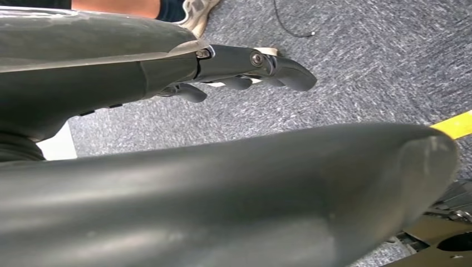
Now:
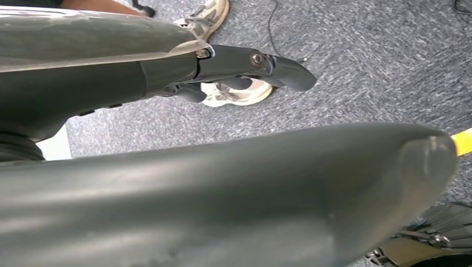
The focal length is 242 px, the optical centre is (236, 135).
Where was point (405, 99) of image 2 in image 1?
[420, 73]
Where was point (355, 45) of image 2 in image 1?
[367, 16]
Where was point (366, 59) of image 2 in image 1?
[379, 31]
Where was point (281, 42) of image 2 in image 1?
[287, 15]
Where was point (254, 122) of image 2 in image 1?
[259, 101]
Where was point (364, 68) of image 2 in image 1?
[377, 40]
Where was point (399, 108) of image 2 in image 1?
[414, 83]
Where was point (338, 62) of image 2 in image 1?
[348, 35]
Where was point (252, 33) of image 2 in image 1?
[256, 6]
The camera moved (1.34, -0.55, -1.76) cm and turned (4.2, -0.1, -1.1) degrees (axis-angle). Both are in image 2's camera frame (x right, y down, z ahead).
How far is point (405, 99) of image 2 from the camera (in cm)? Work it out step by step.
In image 1: (420, 73)
Lens distortion: small
With the camera's turn undone = (420, 73) rotated by (-4.2, 0.1, 1.1) degrees = (419, 95)
Shift in x = 419 - 405 = 14 px
Pixels from centre = 419 - 236 = 183 px
Depth = (focal length * move right - pixels from centre * move ahead) / shift = (242 * 1.34 - 183 * (-1.76)) / 14 = (324.28 - (-322.08)) / 14 = 646.36 / 14 = 46.2 cm
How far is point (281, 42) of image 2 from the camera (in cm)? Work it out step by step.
In image 1: (287, 15)
Lens distortion: small
With the camera's turn undone = (287, 15) rotated by (-4.2, 0.1, 1.1) degrees = (288, 37)
Shift in x = 288 - 281 = 7 px, too small to triangulate
Estimated depth ~ 61.6 cm
